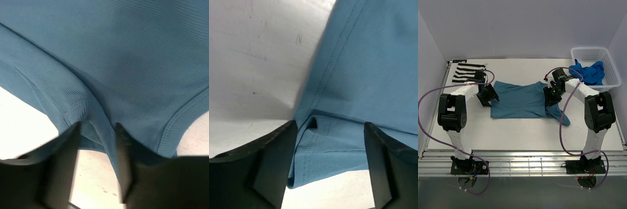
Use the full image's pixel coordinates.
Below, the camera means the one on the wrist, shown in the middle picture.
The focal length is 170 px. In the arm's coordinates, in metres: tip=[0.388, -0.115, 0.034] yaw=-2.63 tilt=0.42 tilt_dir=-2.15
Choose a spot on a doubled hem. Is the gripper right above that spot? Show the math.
Doubled hem: at (326, 148)
Spot straight below the gripper: (324, 114)
Gap right in the picture ≈ -0.001 m
Gap up in the picture ≈ -0.049 m
Picture right, in the arm's axes = (cos(yaw), sin(yaw)) = (cos(-2.63), sin(-2.63)) = (-0.872, -0.490)
Picture up, in the arm's axes = (-sin(yaw), cos(yaw)) = (0.490, -0.872)
Move = gap right × picture right + gap up × picture up = -0.001 × (-0.872, -0.490) + (-0.049) × (0.490, -0.872) = (-0.023, 0.043) m
Goal = tip + move = (0.388, -0.115) + (-0.023, 0.043) = (0.365, -0.072) m
Length of the move = √((-0.023)² + 0.043²) = 0.049 m
Lined up (within 0.02 m)? 0.049 ≥ 0.02, so no
